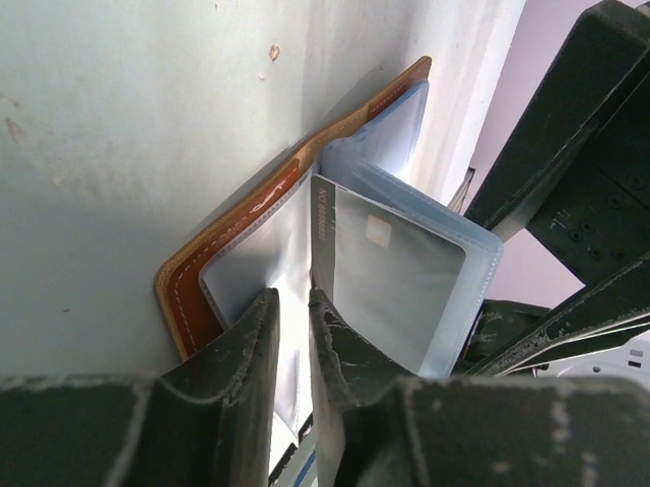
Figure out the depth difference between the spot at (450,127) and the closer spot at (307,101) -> That's about 23.9 centimetres.
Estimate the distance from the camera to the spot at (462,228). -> I'd estimate 12.1 centimetres.
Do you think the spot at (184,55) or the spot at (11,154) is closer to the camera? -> The spot at (11,154) is nearer the lens.
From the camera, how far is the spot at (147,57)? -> 7.3 centimetres.
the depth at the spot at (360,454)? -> The spot at (360,454) sits about 5.2 centimetres away.
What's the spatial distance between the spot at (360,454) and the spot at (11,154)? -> It comes to 6.1 centimetres.
